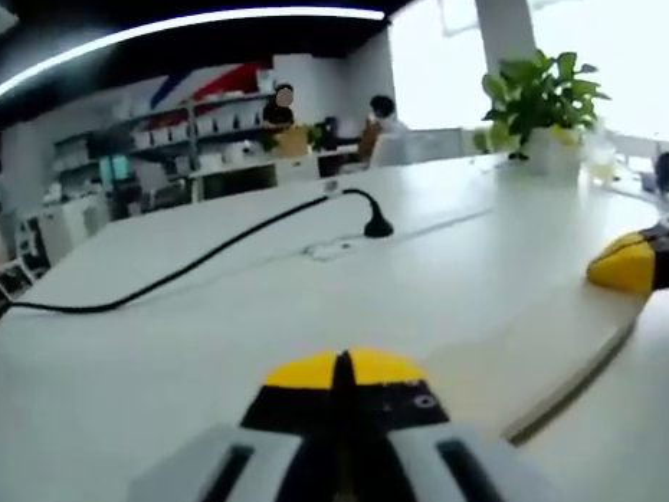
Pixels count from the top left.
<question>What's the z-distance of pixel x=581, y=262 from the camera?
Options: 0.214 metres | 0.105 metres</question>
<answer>0.214 metres</answer>
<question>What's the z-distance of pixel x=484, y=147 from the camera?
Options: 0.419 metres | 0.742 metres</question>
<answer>0.742 metres</answer>
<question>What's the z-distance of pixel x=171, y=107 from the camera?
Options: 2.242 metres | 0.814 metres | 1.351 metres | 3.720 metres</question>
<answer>3.720 metres</answer>
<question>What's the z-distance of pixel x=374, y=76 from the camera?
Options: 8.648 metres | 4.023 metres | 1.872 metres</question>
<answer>4.023 metres</answer>
